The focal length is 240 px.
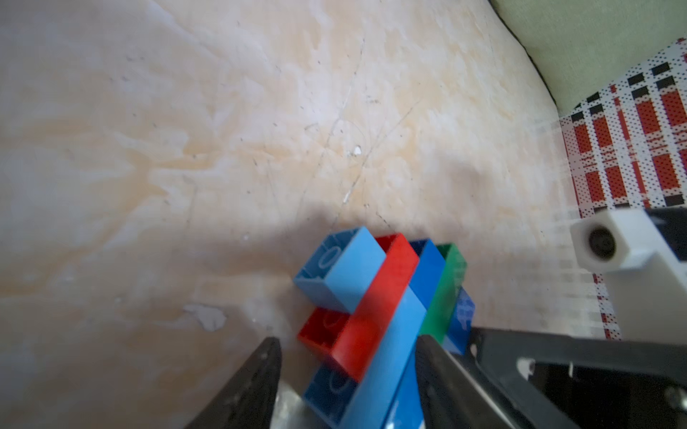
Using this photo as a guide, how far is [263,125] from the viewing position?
0.12 meters

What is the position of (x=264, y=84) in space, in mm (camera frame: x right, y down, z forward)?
(-44, -63, 128)

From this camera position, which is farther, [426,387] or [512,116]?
[512,116]

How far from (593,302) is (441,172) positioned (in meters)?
0.49

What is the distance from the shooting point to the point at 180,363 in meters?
0.09

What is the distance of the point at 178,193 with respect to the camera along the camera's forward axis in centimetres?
9.7

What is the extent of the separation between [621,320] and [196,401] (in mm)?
228

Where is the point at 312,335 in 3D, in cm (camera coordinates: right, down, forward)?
(-1.6, 5.3, 11.2)

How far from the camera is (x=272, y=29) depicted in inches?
5.40

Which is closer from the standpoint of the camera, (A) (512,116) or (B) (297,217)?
(B) (297,217)

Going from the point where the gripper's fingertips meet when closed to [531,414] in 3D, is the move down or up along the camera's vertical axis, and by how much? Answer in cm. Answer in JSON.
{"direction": "down", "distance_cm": 2.8}

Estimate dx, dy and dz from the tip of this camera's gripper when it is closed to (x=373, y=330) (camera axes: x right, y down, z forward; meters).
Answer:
(0.011, -0.003, 0.009)

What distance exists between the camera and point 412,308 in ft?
0.39

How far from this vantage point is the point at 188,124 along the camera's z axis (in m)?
0.10

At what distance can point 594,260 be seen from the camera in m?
0.15

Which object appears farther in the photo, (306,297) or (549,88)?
(549,88)

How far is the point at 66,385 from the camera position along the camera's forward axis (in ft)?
0.23

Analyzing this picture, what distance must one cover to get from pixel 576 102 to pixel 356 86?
2.143ft

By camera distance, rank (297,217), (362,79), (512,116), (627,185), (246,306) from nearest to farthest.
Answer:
(246,306), (297,217), (362,79), (512,116), (627,185)

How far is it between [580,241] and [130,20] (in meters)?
0.27

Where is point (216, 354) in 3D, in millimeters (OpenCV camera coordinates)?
(-51, 52, 95)

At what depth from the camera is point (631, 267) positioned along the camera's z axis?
0.453 feet

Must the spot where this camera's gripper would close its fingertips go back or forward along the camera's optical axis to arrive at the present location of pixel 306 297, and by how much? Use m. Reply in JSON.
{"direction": "forward", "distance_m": 0.026}

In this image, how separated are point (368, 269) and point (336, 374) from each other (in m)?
0.05

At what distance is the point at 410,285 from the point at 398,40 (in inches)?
7.82

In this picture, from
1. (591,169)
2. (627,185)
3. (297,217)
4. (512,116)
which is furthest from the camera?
(591,169)

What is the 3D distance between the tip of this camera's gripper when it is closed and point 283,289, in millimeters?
39
